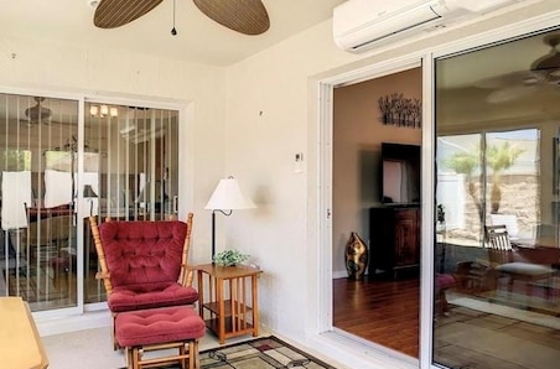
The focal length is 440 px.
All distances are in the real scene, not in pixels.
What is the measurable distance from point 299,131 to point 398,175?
307 centimetres

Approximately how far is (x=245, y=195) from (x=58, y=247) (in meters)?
1.86

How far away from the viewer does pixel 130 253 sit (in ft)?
12.1

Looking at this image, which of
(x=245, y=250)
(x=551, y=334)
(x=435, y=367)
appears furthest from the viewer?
(x=245, y=250)

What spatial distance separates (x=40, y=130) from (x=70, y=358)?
2.08m

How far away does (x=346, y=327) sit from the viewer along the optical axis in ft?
12.7

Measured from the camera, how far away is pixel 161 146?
4600 millimetres

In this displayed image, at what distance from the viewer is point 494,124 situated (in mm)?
2627

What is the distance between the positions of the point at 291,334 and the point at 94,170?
242cm

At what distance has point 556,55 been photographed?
2.38 m

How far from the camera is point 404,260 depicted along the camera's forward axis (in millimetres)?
6209

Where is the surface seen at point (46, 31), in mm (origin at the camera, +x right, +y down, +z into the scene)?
(-1917, -1252, 3588)

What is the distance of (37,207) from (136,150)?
1.07 metres

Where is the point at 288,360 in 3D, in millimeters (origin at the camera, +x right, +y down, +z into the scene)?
(58, 1322, 3260)

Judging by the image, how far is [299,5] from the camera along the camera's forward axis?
10.4 ft

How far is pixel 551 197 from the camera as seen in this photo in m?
2.37

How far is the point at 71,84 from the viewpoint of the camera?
396cm

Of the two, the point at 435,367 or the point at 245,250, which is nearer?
the point at 435,367

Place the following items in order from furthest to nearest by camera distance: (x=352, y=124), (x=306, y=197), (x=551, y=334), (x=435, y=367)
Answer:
(x=352, y=124)
(x=306, y=197)
(x=435, y=367)
(x=551, y=334)

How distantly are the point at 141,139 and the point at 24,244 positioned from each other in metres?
1.48

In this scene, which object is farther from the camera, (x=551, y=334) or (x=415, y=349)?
(x=415, y=349)

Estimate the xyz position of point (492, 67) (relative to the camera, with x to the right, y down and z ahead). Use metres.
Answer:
(1.23, -0.68, 2.66)
